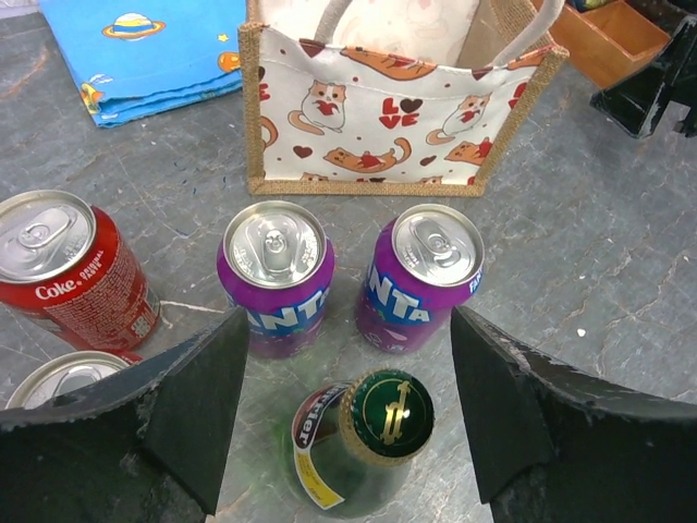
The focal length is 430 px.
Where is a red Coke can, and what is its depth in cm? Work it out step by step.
Position in the image: (71, 274)
Opposite edges: (41, 325), (107, 216)
Apparent size = sqrt((107 - 41)**2 + (325 - 216)**2) = 127 px
Real size ~ 6.7 cm
Distance from the camera = focal length * real size / apparent size = 430 * 6.7 / 127 = 22.7 cm
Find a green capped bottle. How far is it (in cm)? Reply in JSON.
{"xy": [387, 412], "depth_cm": 12.1}
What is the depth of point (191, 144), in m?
0.39
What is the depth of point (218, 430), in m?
0.11
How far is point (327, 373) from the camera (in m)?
0.31
